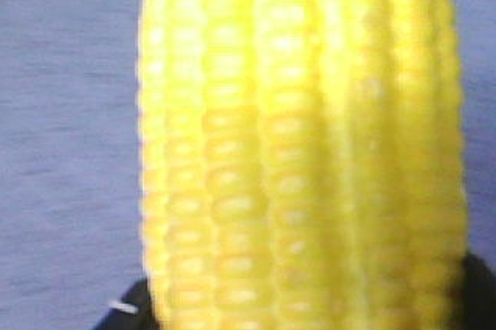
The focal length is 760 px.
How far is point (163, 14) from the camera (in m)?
0.11
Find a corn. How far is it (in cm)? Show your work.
Location: (301, 95)
Endpoints: (142, 200), (463, 192)
Size in the image = √((463 - 142)² + (200 - 192)²) = 321 px
Actual size ≈ 4.4 cm
Depth = focal length · actual size / size in the image = 760 · 4.4 / 321 = 10.4 cm
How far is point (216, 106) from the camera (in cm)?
10.0
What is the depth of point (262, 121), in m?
0.10
